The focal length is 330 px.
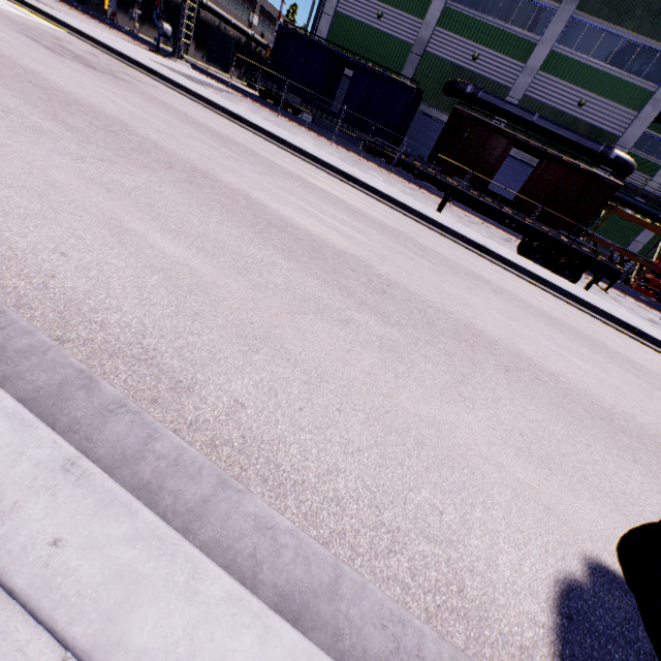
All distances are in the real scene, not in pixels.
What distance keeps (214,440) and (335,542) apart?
776 millimetres

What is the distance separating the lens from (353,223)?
22.7 ft

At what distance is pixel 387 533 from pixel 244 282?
2364 millimetres

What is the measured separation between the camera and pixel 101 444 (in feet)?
4.65

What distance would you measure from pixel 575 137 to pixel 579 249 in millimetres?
14980

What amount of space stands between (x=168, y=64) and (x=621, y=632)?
83.6 feet

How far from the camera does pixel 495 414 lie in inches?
121

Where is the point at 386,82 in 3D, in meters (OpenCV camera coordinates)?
(3.78, -16.69, 22.20)

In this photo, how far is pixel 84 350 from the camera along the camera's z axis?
1.84 metres

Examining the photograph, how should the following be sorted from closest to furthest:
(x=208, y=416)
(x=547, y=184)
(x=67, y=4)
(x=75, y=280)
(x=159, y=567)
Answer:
(x=159, y=567), (x=208, y=416), (x=75, y=280), (x=547, y=184), (x=67, y=4)

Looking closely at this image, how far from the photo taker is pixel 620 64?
21391 mm

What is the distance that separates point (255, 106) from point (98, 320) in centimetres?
2447

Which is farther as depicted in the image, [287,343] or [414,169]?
[414,169]

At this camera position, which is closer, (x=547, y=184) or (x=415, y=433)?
(x=415, y=433)

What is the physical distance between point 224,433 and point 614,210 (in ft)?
104

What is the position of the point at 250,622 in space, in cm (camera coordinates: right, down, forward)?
(-24, 86, 98)

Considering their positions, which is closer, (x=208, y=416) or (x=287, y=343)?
(x=208, y=416)

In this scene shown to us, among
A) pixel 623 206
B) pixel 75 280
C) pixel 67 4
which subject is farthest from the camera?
pixel 623 206

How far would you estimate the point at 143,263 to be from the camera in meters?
2.72

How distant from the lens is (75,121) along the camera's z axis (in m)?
4.93

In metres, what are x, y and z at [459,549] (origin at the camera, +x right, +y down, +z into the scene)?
(0.70, 1.19, 1.79)

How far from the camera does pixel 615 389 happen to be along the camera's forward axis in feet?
16.8

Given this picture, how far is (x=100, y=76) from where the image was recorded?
338 inches
